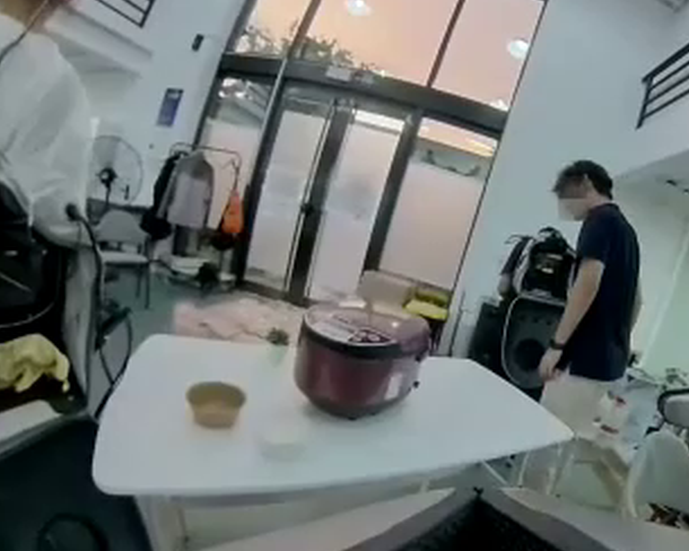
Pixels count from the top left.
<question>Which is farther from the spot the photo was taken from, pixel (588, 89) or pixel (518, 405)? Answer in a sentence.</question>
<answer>Pixel (588, 89) lies farther out.</answer>
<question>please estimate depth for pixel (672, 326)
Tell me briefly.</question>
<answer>Depth: 2.52 m.</answer>
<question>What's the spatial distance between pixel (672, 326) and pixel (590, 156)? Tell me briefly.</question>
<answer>Roughly 2.11 m.</answer>
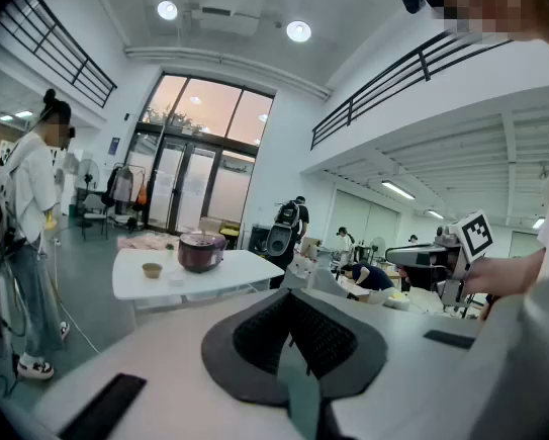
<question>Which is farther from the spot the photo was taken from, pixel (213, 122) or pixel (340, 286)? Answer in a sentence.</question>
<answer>Pixel (213, 122) lies farther out.</answer>
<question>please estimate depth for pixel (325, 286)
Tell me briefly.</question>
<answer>Depth: 1.34 m.</answer>
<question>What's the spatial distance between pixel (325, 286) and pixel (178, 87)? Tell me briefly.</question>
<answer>Roughly 5.49 m.</answer>
